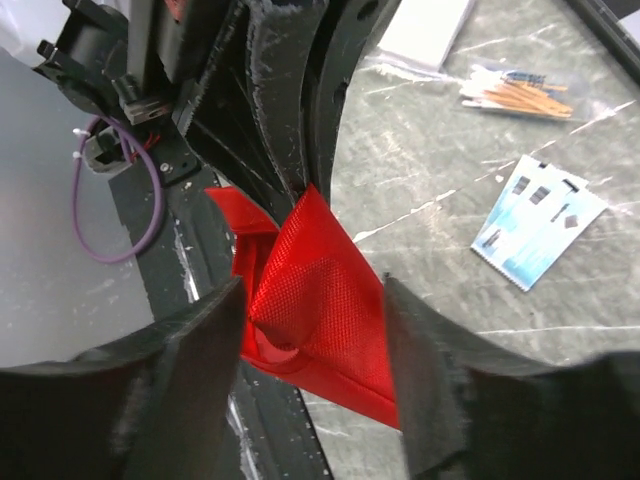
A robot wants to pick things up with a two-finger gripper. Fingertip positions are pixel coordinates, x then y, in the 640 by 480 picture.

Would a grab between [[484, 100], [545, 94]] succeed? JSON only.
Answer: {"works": false, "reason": "too_narrow"}

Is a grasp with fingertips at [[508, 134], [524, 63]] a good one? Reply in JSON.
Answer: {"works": true}

